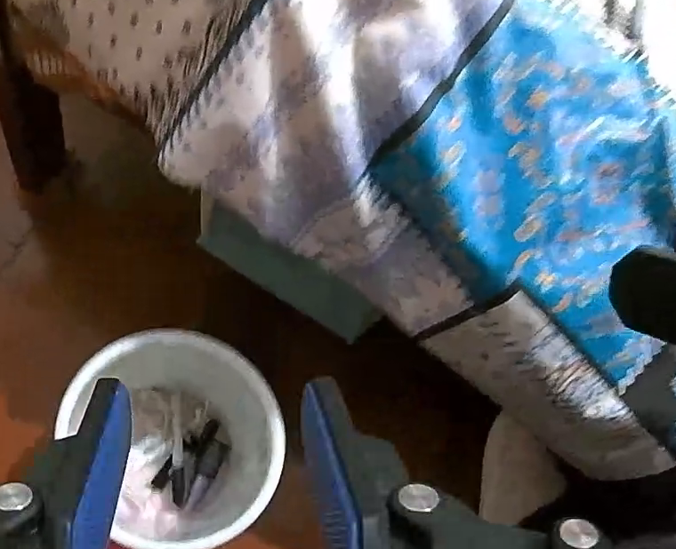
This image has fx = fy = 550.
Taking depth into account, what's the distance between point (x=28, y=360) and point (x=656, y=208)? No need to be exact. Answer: Approx. 0.62 meters.
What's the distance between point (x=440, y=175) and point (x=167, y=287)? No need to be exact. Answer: Approx. 0.43 meters.
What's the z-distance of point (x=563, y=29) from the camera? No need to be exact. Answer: Approx. 0.32 meters.
